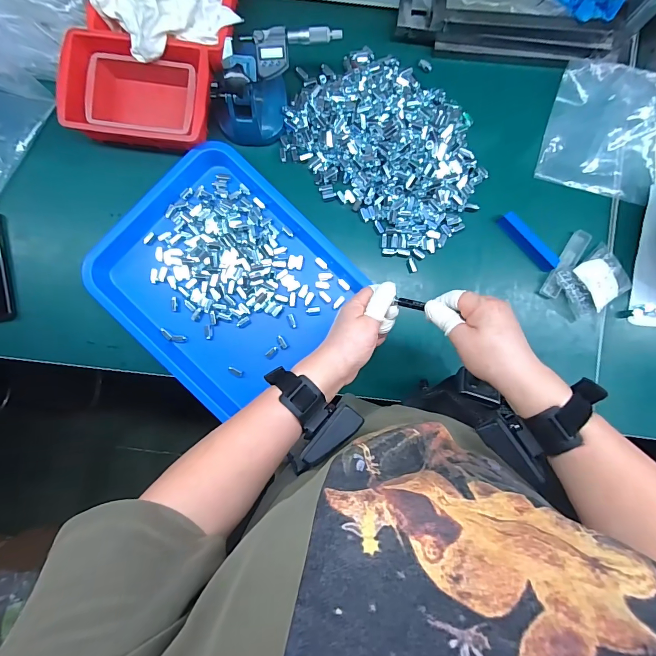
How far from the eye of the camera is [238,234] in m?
0.57

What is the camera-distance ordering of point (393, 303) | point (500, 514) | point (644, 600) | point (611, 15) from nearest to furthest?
point (644, 600) → point (500, 514) → point (393, 303) → point (611, 15)

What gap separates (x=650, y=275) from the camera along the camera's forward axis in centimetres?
58.1

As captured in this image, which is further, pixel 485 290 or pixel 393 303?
pixel 485 290

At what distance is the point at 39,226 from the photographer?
588 mm

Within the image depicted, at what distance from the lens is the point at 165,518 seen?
0.29 meters

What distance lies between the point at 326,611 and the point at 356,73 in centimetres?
65.7

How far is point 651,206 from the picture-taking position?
1.871 feet

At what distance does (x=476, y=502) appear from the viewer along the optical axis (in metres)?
0.25

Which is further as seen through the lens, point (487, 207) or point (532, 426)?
point (487, 207)

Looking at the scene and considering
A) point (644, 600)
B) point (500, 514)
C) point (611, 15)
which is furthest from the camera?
point (611, 15)

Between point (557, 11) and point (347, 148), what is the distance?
0.35 metres

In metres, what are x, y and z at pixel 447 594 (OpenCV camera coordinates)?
(0.062, 0.139, 0.194)

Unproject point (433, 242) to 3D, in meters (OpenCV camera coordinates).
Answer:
(0.165, -0.134, 0.582)

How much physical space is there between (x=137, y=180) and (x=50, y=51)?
0.21 meters

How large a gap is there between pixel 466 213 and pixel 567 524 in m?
0.46

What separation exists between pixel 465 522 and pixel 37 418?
4.224ft

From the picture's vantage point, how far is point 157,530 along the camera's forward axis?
10.74 inches

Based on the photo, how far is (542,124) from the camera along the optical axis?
591 millimetres

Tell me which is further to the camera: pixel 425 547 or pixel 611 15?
pixel 611 15

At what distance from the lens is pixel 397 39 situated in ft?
1.92

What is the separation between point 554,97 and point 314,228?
0.43 meters

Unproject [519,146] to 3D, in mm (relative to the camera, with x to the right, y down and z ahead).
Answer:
(303, -287, 590)
